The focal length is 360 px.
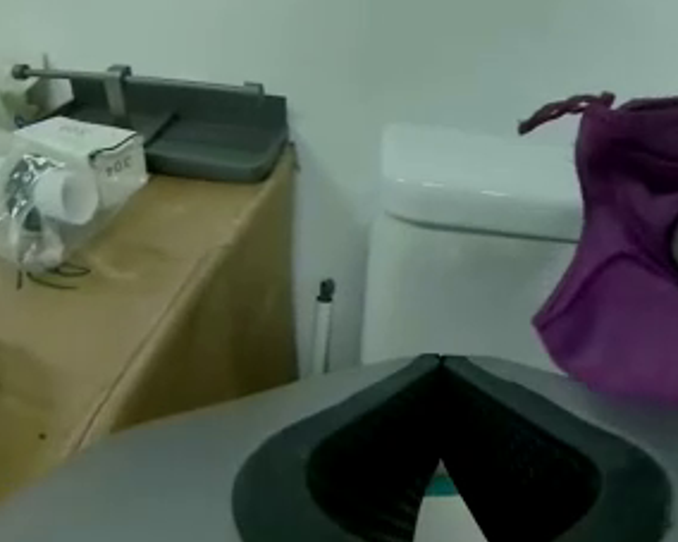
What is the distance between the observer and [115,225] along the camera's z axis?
0.871ft

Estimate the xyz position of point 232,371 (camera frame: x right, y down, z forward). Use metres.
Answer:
(-0.086, 0.081, 0.304)

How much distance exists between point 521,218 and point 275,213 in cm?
23.9

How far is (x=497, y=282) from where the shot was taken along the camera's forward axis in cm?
20.9

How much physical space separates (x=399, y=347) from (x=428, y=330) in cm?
2.6

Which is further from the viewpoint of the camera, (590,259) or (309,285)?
(309,285)

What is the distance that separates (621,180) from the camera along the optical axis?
0.102 metres

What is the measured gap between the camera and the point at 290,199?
399 millimetres

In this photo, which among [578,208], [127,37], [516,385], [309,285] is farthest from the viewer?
[309,285]

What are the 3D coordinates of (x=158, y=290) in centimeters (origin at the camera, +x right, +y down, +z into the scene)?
(-10.3, 1.3, 21.0)

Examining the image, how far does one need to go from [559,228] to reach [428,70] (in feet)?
0.787

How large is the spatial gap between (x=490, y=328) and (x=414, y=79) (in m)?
0.261

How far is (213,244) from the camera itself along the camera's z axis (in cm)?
25.0

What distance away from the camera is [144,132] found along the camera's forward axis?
1.198 ft

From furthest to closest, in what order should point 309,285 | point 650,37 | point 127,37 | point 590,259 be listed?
point 309,285
point 127,37
point 650,37
point 590,259

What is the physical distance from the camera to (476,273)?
0.207 meters

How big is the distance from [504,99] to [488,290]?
24.1 centimetres

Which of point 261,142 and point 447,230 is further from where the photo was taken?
point 261,142

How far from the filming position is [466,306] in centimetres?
22.4

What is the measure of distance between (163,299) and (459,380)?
6.57 inches

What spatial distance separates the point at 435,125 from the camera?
35.8 centimetres

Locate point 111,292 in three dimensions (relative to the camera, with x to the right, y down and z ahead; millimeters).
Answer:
(-131, 17, 207)

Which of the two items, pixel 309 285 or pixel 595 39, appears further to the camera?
pixel 309 285
